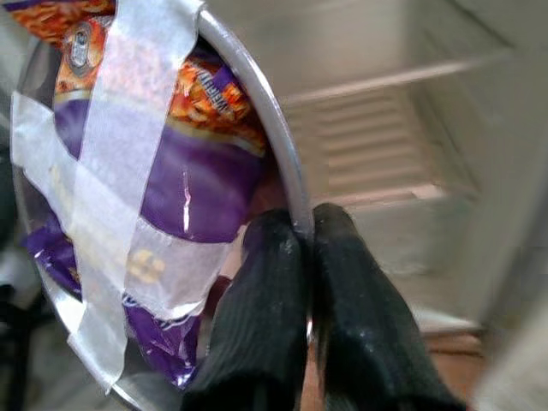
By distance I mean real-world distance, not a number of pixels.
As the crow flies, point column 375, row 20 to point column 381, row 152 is 20.2 centimetres.
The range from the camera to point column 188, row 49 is 8.3 centimetres.
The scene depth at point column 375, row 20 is 51.8 centimetres.
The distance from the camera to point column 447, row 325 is 54.9 centimetres.
